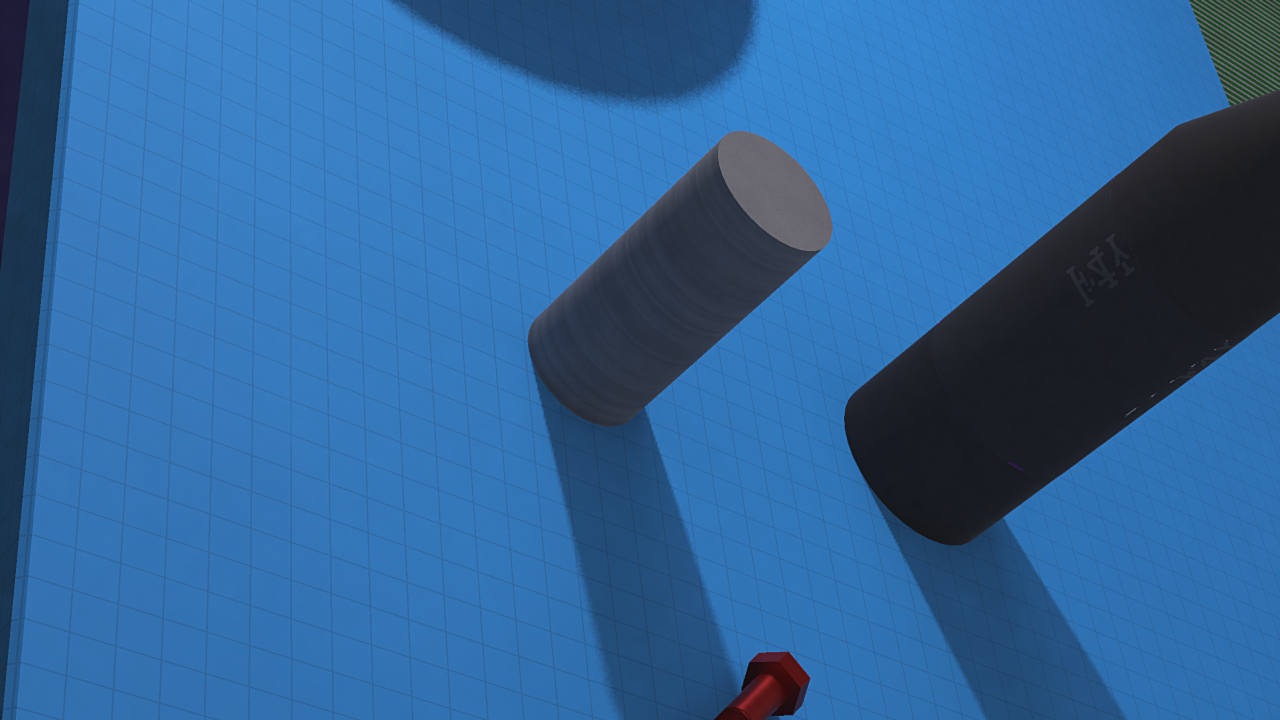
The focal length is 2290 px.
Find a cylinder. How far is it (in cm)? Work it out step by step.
Pixel: (679, 279)
Edge pixels: (552, 394), (801, 166)
Size in pixels = √((801 − 552)² + (394 − 166)²) = 338 px
Real size ≈ 9.3 cm
Distance = focal length × real size / size in pixels = 2290 × 9.3 / 338 = 63.0 cm
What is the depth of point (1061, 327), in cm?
65.8
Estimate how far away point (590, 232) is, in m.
0.69
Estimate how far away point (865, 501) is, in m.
0.70
